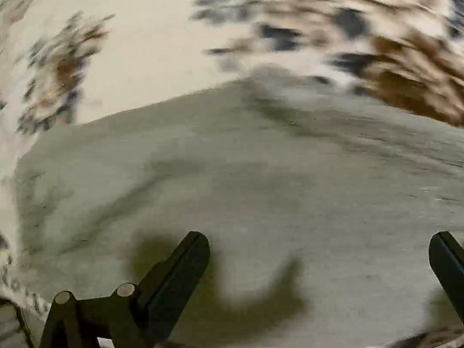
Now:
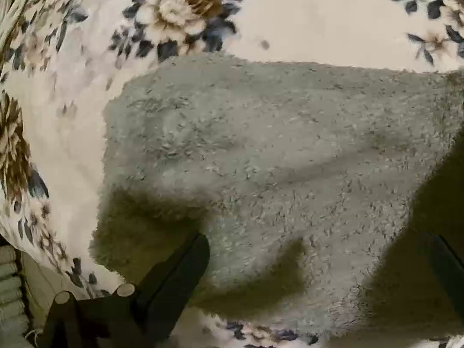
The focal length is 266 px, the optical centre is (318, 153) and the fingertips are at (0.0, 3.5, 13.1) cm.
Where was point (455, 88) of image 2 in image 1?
[244, 94]
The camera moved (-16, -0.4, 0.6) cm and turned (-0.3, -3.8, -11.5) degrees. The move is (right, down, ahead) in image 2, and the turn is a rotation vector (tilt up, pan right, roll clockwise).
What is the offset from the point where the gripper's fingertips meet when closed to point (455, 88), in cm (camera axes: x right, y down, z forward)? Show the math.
In image 1: (244, 94)
Lens distortion: too large to triangulate
Depth ≈ 22.1 cm
Right of the camera ≈ 12.9 cm
Down from the camera ≈ -6.1 cm
Offset = (right, down, depth) - fingertips = (12.9, -6.1, 22.1) - (0.0, 3.5, 13.1) = (12.9, -9.6, 9.0) cm
Would closing now pinch that exact spot? no
